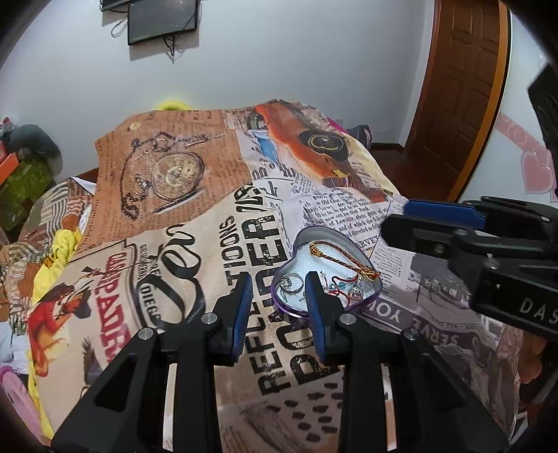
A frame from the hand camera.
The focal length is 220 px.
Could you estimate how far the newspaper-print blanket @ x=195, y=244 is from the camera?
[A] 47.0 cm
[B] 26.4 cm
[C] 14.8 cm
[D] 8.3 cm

B

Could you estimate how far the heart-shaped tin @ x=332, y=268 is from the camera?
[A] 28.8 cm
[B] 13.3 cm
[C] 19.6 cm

C

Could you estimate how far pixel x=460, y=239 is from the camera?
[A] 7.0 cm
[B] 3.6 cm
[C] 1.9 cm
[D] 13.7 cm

A

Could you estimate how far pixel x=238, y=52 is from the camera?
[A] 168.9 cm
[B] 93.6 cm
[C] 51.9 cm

B

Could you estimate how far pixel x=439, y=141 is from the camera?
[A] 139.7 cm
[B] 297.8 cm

A

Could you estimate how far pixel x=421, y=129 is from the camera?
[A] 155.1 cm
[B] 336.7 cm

A

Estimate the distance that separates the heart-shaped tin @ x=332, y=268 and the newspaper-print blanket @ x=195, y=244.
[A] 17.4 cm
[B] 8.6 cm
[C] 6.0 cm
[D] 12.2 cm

A

